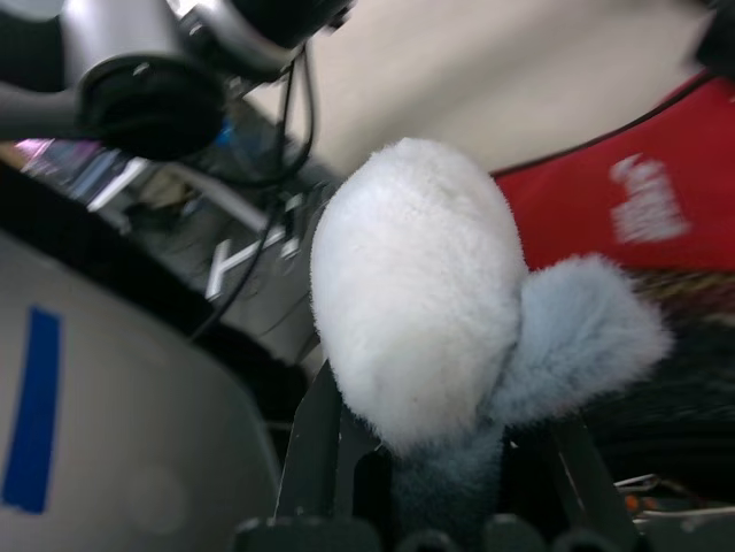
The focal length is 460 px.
**Question:** Checking: how far is the fluffy pompom @ (418, 288) from my camera right now? Measure in centimeters.
**Answer:** From the lens, the fluffy pompom @ (418, 288) is about 6.1 centimeters away.

**Question:** Checking: how far is point (470, 174) from my camera right now? Measure in centimeters.
**Answer:** From the lens, point (470, 174) is about 7.1 centimeters away.

**Question:** Checking: how far is point (97, 29) from my camera right now? Measure in centimeters.
**Answer:** From the lens, point (97, 29) is about 20.5 centimeters away.

**Question:** Checking: how far is point (356, 74) from my camera right now? Measure in centimeters.
**Answer:** From the lens, point (356, 74) is about 35.8 centimeters away.

